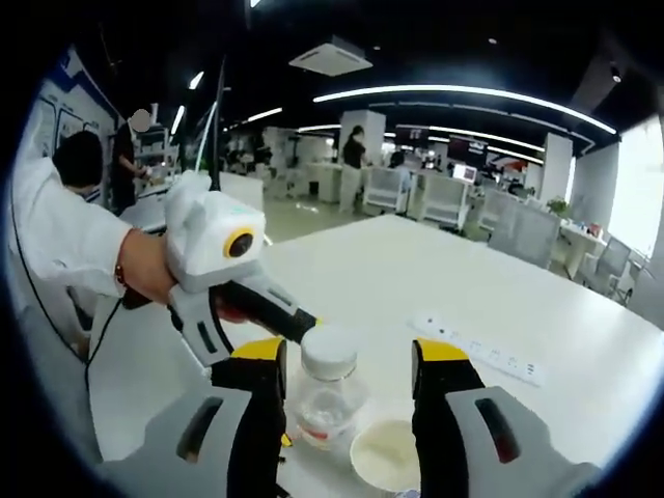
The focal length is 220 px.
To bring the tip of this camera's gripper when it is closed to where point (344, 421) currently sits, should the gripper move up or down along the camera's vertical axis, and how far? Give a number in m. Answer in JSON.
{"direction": "down", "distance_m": 0.071}

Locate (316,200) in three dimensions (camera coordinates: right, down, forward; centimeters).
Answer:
(-57.3, -85.6, 451.9)

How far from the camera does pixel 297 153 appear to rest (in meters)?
4.826

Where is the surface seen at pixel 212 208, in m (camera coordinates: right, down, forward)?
(-0.088, -0.022, 0.126)

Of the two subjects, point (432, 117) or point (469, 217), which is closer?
point (469, 217)

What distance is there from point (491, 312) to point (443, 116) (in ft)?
18.547

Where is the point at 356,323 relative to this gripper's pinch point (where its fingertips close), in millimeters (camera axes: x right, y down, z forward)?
(9, 86, 236)

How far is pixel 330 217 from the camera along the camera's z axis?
11.601ft

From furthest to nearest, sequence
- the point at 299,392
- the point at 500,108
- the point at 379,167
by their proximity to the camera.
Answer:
the point at 500,108 > the point at 379,167 > the point at 299,392

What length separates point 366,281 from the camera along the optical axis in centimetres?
49.1

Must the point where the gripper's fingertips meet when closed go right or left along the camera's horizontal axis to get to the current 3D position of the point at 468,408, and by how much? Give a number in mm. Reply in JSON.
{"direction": "right", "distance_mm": 27}

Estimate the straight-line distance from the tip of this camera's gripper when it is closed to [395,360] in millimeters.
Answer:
213

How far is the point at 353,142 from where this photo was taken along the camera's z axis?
3.279 m

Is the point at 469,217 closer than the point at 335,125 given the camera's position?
Yes

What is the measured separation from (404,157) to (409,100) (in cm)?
280.2

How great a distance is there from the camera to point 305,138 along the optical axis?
4.806 meters

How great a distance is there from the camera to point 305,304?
0.401 m

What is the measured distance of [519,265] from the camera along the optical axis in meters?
0.613

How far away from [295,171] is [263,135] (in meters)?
1.313

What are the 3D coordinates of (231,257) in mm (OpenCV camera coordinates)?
(-82, 12, 146)

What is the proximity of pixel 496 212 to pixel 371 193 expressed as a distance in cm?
168.8

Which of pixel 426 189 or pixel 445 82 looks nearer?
pixel 426 189

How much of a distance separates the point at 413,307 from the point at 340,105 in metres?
5.675

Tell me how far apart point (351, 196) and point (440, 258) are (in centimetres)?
310.8

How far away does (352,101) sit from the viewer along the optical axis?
4.722 meters

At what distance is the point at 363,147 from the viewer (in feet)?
10.716

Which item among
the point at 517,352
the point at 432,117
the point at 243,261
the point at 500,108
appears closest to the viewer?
the point at 243,261
